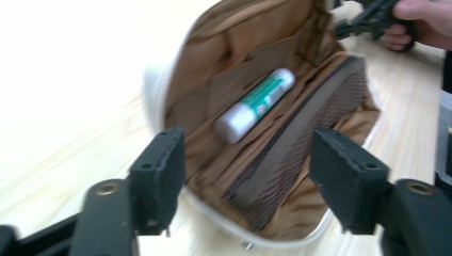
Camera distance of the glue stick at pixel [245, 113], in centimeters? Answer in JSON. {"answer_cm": 19.7}
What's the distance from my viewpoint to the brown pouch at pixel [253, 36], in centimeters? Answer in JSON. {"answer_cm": 16.3}
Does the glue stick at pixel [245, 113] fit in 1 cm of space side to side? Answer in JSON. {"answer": false}
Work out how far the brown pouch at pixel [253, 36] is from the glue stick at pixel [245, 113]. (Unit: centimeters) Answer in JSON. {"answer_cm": 6.2}
